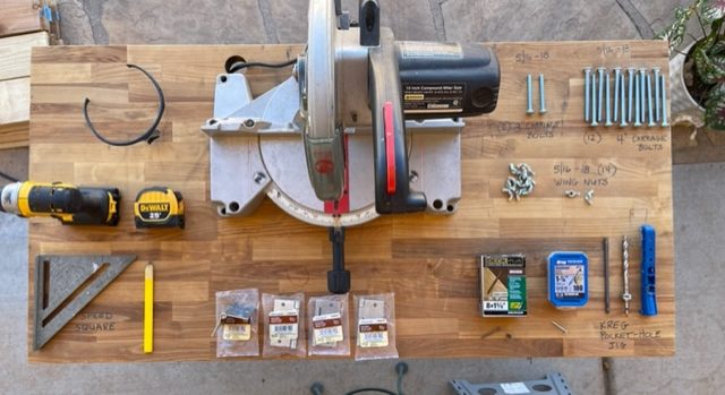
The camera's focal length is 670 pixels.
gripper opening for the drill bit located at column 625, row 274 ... 1 cm
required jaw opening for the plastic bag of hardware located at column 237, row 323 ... 8 cm
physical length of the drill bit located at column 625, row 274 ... 15 cm
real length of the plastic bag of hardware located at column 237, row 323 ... 12 cm
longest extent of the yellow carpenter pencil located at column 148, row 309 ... 17 cm
